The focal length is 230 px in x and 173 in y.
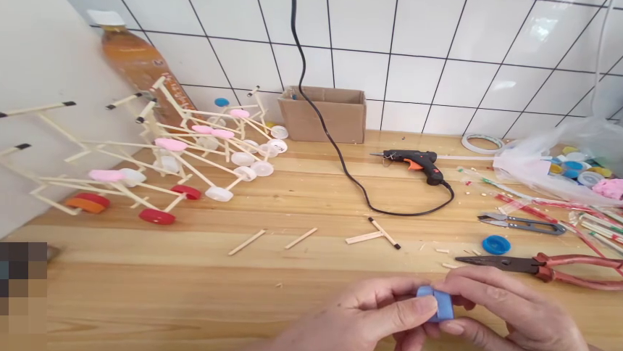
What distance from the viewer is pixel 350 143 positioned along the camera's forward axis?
0.478m

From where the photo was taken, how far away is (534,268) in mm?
185

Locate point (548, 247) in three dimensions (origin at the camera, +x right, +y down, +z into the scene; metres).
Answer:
(0.313, 0.123, 0.214)

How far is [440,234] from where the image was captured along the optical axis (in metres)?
0.259

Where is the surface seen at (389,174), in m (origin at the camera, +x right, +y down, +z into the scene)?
(0.134, -0.004, 0.380)

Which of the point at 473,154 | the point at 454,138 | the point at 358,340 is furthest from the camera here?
the point at 454,138

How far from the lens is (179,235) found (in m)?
0.331

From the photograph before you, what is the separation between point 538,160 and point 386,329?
44.5cm

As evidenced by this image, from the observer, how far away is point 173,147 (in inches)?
13.79

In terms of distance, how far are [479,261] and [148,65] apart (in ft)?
1.875

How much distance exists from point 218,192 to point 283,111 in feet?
0.697

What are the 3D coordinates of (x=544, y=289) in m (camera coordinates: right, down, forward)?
(0.255, 0.168, 0.172)

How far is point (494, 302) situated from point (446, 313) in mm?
36

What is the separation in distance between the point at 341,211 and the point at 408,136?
0.309 meters

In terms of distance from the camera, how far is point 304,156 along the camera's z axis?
18.15 inches

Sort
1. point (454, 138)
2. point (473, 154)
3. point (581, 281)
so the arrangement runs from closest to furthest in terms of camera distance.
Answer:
point (581, 281) → point (473, 154) → point (454, 138)

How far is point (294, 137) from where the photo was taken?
48.7cm

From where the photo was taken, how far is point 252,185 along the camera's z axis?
0.402 m

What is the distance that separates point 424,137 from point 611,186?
355 mm

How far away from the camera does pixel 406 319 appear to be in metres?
0.125

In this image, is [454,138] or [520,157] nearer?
[520,157]

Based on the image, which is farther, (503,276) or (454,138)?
(454,138)

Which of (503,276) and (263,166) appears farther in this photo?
(263,166)
